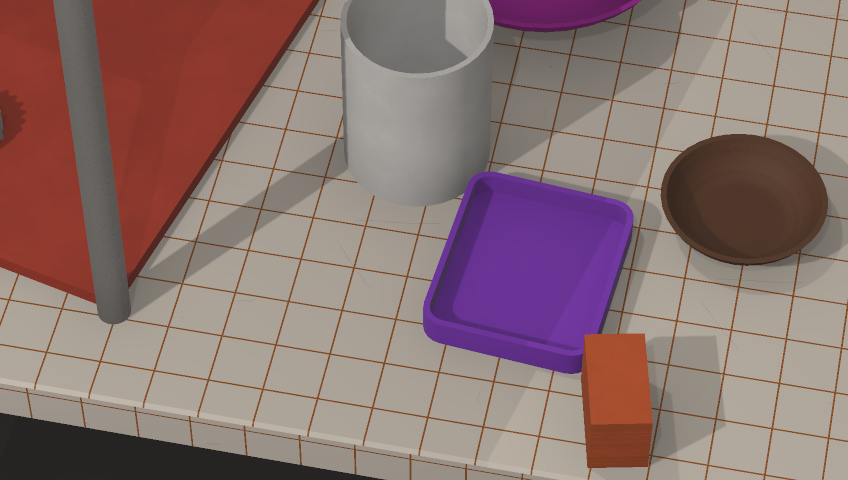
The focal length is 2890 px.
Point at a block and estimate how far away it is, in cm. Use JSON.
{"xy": [616, 400], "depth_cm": 136.9}
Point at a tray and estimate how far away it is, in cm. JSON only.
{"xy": [527, 271], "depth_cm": 145.9}
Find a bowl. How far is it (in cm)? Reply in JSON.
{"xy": [744, 199], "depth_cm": 148.7}
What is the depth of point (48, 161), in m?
1.50
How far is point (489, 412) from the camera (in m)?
1.41
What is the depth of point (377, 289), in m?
1.46
